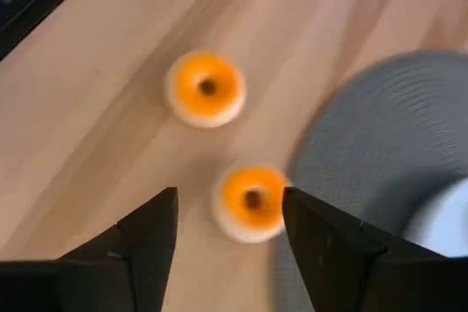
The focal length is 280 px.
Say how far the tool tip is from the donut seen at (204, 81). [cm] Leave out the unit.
8.6

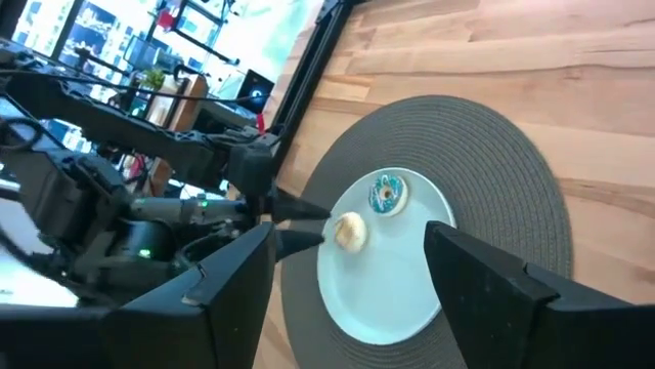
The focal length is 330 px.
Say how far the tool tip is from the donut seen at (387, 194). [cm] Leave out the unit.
28.1

